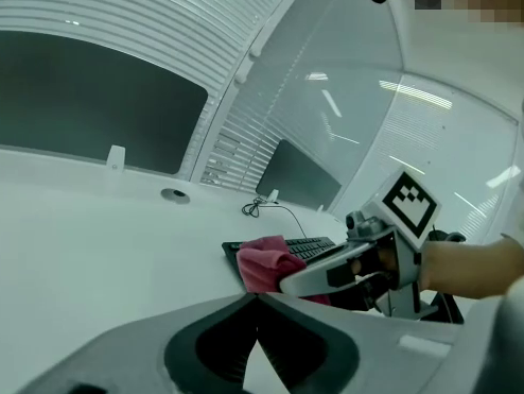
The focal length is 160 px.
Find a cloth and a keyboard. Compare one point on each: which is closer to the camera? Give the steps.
Cloth: at (266, 264), depth ≈ 15.5 cm
Keyboard: at (308, 250), depth ≈ 37.2 cm
Comparison: 15.5 < 37.2
Closer: cloth
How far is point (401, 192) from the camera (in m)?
0.125
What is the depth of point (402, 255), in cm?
11.4
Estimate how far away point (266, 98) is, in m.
0.474
